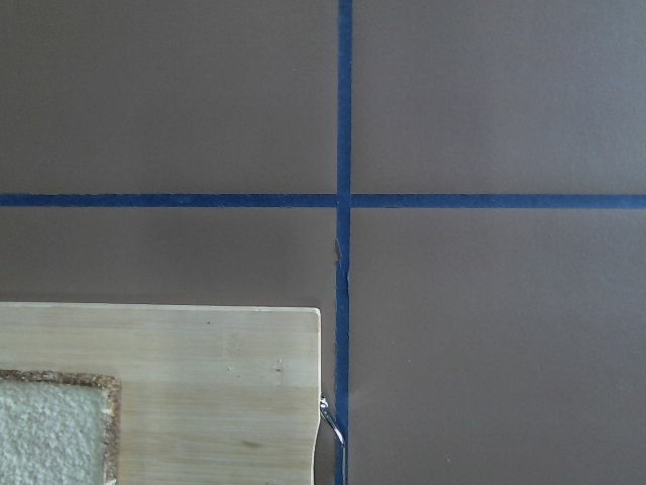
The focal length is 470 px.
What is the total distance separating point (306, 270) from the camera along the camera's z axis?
354 mm

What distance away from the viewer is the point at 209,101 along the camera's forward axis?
35.5 centimetres

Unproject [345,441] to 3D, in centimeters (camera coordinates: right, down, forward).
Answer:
(1.6, 15.2, 35.5)

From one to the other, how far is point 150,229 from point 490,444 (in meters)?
0.304

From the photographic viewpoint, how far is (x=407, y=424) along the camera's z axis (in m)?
0.352

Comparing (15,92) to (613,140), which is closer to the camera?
(613,140)

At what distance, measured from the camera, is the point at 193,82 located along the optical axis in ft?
1.166

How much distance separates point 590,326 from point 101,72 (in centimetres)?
41.6

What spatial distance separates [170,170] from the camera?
358 mm

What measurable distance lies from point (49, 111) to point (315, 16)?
0.715ft

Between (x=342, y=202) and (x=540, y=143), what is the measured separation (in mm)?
151

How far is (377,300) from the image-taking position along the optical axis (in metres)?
0.351

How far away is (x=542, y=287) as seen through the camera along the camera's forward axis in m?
0.345

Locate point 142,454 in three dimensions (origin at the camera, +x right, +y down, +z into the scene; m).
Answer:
(-0.136, 0.160, 0.349)

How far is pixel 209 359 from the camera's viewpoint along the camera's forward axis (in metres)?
0.345

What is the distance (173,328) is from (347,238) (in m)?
0.146

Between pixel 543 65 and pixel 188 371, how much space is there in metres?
0.344

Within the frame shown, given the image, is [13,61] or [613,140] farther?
[13,61]

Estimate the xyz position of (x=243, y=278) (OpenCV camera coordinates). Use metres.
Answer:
(-0.062, 0.029, 0.357)

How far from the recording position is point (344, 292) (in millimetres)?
353
